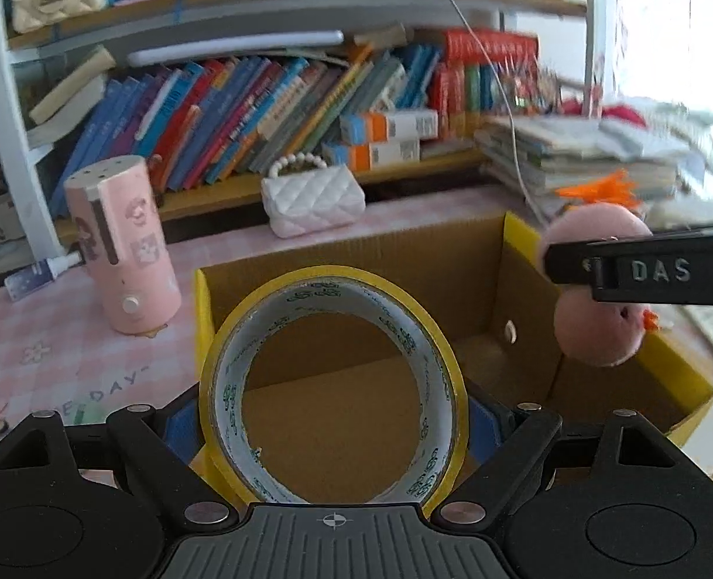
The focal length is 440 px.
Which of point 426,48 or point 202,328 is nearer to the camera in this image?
point 202,328

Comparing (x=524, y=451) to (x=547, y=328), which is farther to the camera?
(x=547, y=328)

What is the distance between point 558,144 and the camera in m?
0.49

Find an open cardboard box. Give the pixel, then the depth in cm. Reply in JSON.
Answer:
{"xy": [482, 249], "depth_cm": 33.7}

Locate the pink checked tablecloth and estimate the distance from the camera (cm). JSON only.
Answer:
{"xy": [13, 344], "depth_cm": 38.4}

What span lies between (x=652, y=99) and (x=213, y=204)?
142.5cm

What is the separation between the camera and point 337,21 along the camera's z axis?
0.64 metres

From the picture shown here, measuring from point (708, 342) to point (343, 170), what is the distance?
504mm

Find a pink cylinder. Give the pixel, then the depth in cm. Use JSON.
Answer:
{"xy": [124, 249], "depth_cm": 35.4}

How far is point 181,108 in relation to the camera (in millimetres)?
553

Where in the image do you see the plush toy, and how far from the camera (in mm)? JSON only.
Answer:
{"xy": [599, 338], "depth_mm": 162}

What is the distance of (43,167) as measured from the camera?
498 millimetres

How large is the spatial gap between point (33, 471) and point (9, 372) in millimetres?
423

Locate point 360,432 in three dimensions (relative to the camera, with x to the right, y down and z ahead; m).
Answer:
(0.004, 0.104, 0.307)

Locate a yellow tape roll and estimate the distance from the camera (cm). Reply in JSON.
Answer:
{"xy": [218, 373], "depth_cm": 11.9}

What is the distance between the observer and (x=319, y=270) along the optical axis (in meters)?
0.13

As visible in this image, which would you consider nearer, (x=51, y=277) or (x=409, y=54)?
(x=51, y=277)

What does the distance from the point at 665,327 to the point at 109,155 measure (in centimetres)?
74.7

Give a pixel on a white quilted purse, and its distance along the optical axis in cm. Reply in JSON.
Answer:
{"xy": [312, 197], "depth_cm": 54.5}

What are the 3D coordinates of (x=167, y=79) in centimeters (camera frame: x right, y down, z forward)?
(-26.5, -29.6, 52.5)

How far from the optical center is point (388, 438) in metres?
0.30

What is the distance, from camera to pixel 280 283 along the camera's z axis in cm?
12.8

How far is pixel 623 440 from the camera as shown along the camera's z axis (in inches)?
3.17
